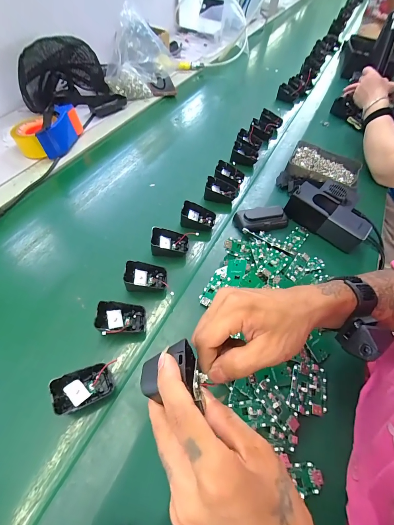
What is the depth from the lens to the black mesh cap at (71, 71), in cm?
72.1
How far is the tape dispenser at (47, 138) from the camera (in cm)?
62.4
